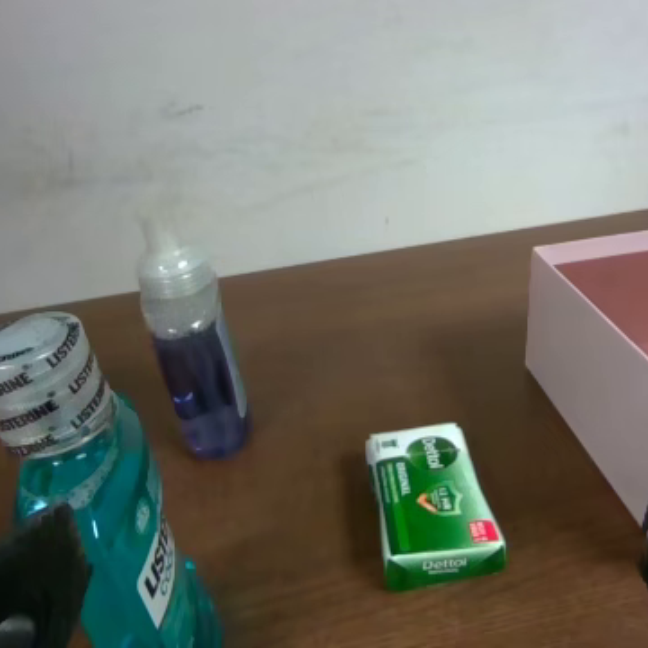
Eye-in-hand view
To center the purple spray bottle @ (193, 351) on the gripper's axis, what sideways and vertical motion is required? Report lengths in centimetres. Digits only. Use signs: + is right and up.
(-10.0, -8.7)
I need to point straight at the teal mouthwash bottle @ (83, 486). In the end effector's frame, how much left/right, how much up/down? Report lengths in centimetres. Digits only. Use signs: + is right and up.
(-8.2, -4.4)
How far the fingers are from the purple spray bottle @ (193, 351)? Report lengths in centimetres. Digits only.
25.6
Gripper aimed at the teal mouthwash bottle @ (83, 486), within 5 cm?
No.
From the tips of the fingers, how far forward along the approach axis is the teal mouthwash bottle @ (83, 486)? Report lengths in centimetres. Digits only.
5.9
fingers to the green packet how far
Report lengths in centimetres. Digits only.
20.0
